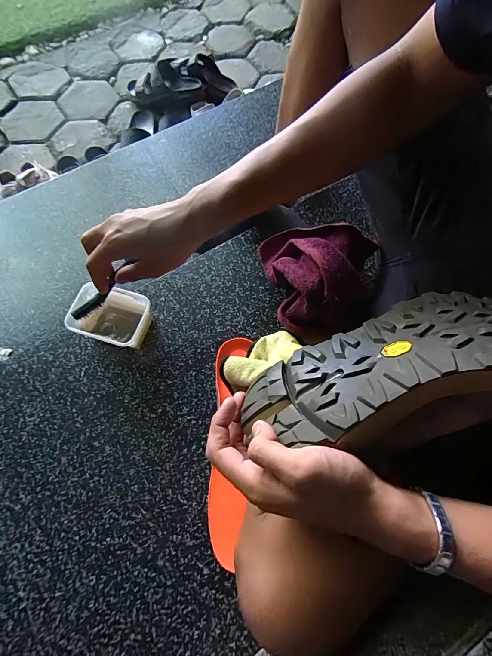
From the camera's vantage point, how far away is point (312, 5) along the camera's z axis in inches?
15.34

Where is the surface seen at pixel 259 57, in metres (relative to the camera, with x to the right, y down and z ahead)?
(0.054, -1.052, 1.215)

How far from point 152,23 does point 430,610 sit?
1.882 metres

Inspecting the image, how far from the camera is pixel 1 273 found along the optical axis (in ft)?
2.352

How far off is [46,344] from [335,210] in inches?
21.46

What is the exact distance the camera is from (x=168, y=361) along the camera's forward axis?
48.1cm

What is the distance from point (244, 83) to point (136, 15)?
1.939ft

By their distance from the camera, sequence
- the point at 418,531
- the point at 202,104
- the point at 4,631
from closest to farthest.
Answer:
1. the point at 418,531
2. the point at 4,631
3. the point at 202,104

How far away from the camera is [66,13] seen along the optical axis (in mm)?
1255

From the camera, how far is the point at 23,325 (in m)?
0.669

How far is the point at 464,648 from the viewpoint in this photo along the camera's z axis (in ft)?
0.743

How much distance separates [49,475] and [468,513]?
477 millimetres

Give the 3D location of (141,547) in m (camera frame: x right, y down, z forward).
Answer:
(-0.133, 0.279, 0.397)

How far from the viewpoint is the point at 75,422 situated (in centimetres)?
45.0

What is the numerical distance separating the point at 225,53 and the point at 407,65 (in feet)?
4.248

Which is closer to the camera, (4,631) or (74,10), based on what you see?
(4,631)

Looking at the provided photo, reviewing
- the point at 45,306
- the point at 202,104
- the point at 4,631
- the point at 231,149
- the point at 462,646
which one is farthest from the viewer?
the point at 202,104

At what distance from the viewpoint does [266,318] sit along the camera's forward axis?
0.506 meters

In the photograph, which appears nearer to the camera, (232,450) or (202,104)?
(232,450)

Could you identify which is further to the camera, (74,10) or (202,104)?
(74,10)

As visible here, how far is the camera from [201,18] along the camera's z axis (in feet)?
4.261

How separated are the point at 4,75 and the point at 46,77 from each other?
145mm

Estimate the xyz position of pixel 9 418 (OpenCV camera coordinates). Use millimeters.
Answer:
(-342, 132, 452)
